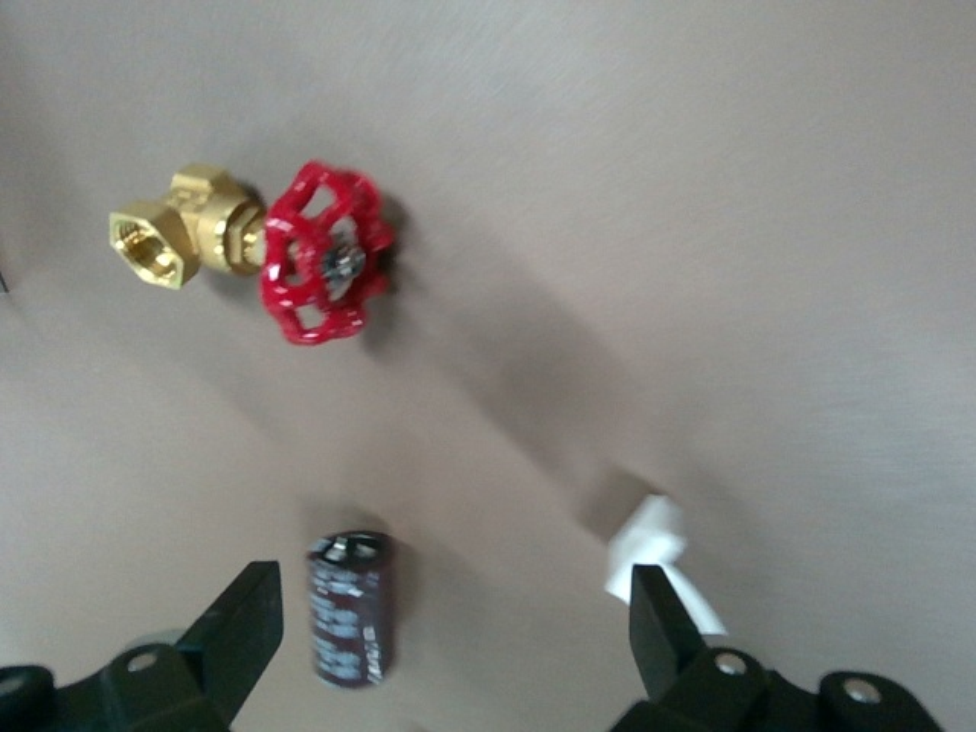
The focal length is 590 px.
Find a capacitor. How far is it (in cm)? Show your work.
Pixel: (351, 630)
Edge pixels: (351, 531), (351, 687)
Size in pixels = 687 - 531 = 156 px
Actual size ≈ 5.2 cm
Depth = focal length × actual size / size in pixels = 590 × 5.2 / 156 = 19.7 cm
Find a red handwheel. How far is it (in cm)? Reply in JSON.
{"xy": [292, 252], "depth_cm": 14.9}
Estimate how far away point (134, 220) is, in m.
0.163
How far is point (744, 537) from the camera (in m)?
0.189
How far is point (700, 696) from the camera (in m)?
0.095
